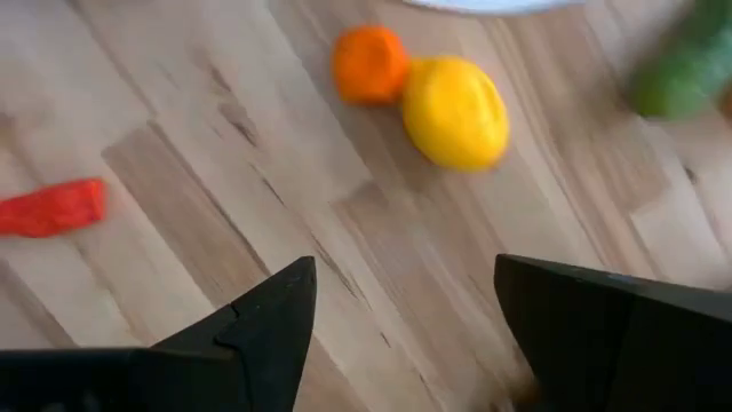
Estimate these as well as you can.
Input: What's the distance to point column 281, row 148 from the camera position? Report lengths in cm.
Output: roughly 23.2 cm
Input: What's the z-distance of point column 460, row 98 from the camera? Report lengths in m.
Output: roughly 0.188 m
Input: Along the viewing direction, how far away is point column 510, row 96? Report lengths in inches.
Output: roughly 9.3 in
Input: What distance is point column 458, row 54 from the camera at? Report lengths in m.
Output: roughly 0.229 m
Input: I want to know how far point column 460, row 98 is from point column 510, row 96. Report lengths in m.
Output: roughly 0.065 m
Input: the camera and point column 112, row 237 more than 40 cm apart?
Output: no
